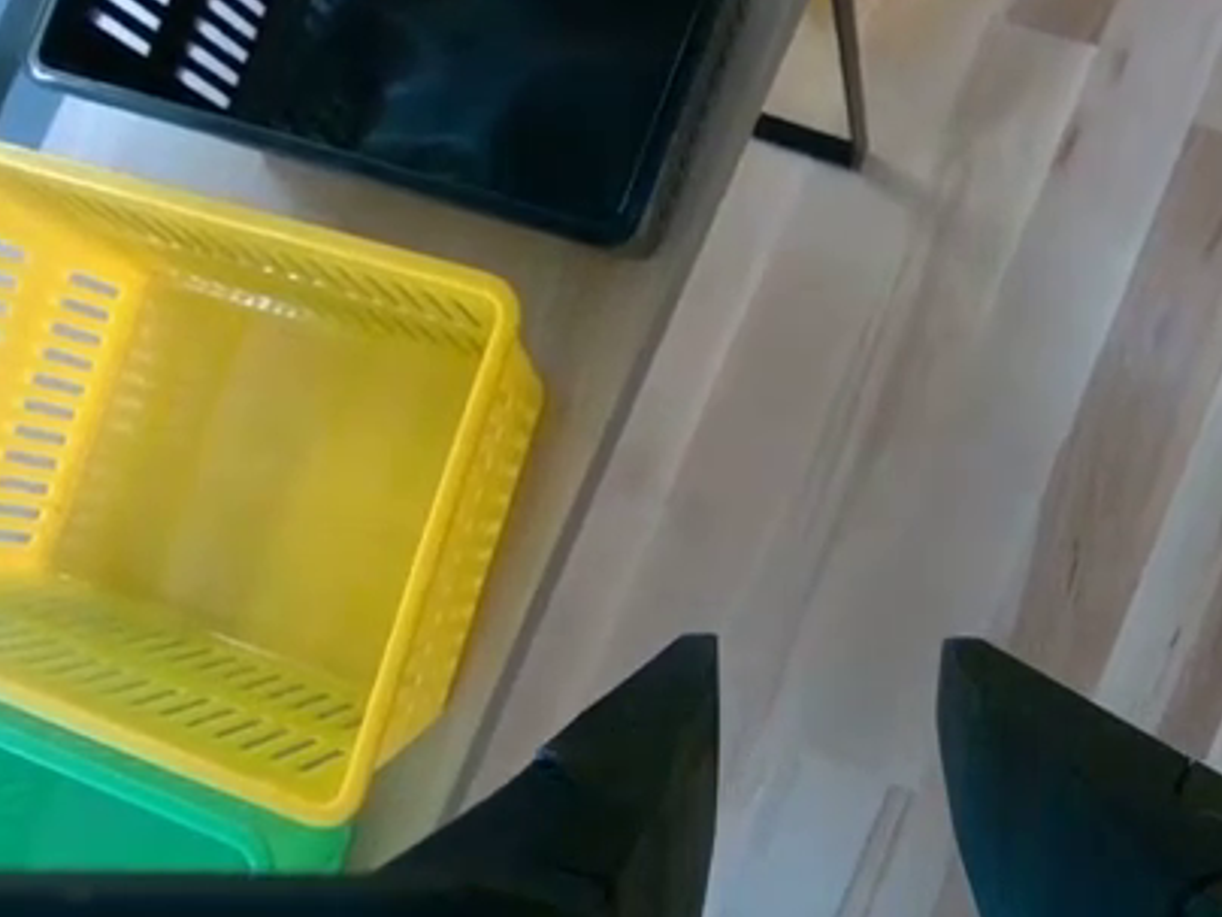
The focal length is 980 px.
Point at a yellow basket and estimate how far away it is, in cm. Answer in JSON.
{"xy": [155, 491], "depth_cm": 27.6}
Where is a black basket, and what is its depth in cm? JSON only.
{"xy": [491, 83], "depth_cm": 27.4}
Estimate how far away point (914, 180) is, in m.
0.400
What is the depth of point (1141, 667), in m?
0.363
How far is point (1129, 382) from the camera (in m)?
0.376
